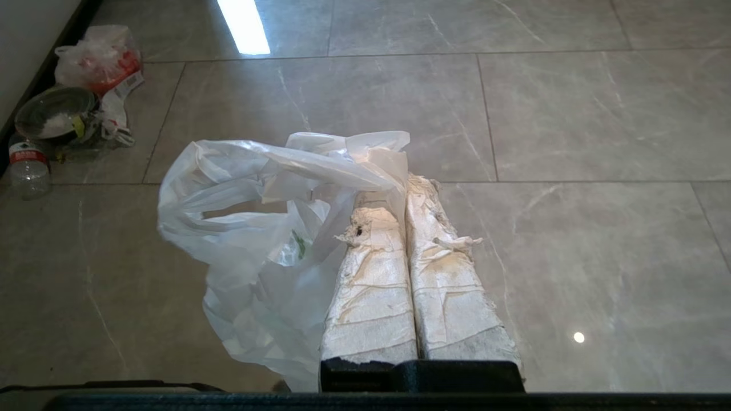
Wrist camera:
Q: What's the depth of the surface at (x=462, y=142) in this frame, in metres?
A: 0.864 metres.
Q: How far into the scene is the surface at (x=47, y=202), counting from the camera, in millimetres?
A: Around 851 millimetres.
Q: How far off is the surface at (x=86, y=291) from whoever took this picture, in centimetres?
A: That's 74.4 centimetres.
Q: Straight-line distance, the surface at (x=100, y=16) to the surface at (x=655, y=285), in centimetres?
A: Around 167.5 centimetres, point to point.
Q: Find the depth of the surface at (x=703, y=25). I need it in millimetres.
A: About 1003 millimetres from the camera.
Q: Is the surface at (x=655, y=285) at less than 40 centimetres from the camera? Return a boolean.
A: False
